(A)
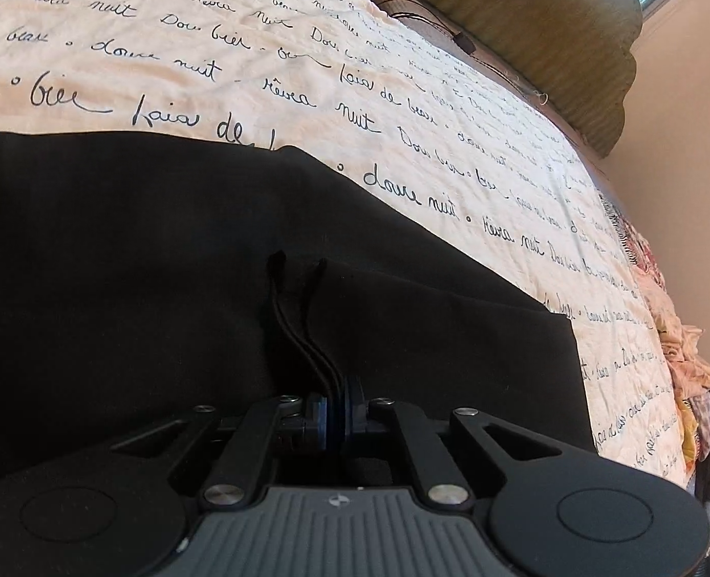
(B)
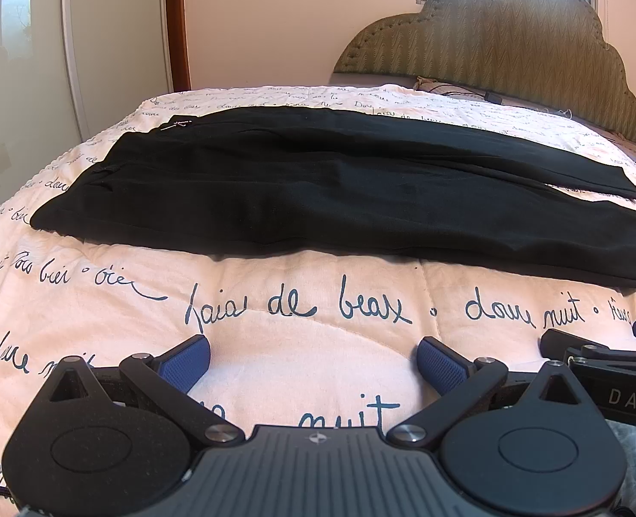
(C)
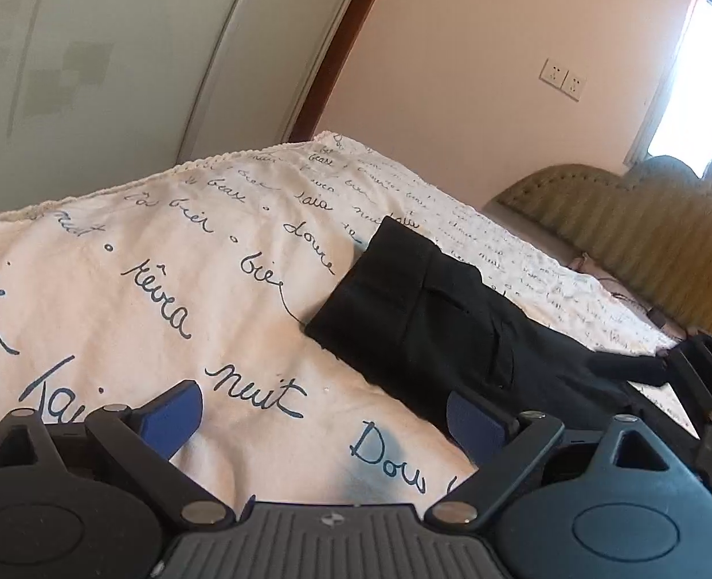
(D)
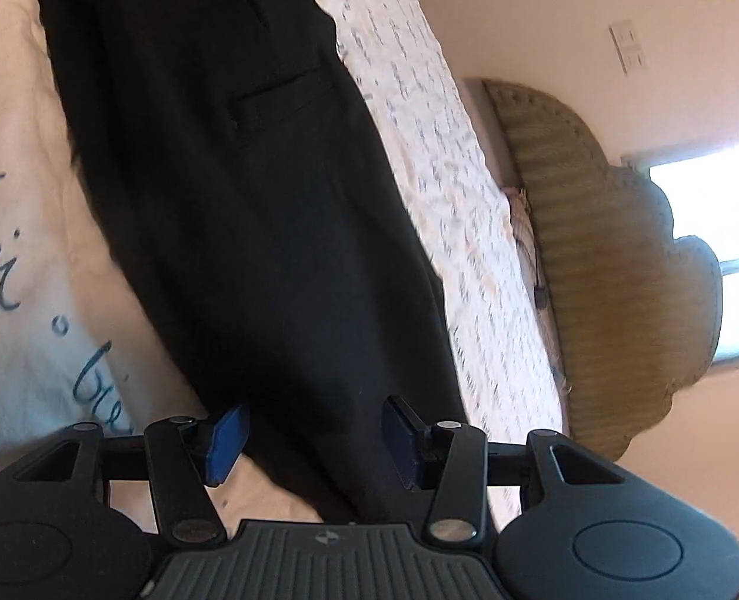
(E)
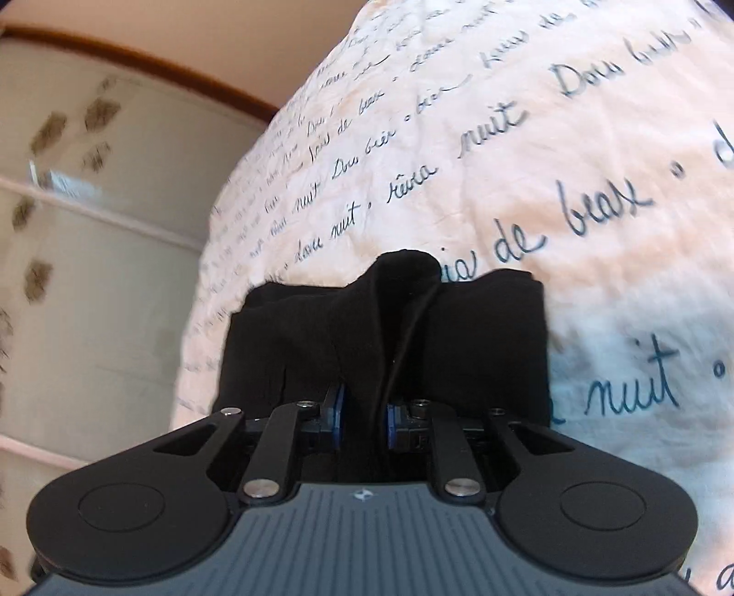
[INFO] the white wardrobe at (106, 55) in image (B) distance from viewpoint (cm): 75.6
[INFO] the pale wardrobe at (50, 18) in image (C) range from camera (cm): 34.1
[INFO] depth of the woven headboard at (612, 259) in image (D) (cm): 146.6
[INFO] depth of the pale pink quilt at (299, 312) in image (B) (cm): 15.2
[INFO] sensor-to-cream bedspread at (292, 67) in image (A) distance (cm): 26.2
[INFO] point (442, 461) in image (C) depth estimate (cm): 17.5
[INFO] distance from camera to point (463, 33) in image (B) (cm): 109.9
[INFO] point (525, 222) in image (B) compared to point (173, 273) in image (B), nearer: point (173, 273) in image (B)
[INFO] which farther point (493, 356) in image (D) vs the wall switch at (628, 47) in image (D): wall switch at (628, 47) in image (D)
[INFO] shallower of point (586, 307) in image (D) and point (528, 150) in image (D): point (528, 150) in image (D)
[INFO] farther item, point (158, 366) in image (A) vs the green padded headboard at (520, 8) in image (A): green padded headboard at (520, 8) in image (A)
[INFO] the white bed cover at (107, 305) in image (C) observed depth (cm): 14.7
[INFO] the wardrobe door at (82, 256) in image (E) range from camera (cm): 78.1
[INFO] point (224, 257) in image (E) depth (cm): 55.7
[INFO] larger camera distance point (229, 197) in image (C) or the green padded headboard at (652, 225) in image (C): green padded headboard at (652, 225) in image (C)
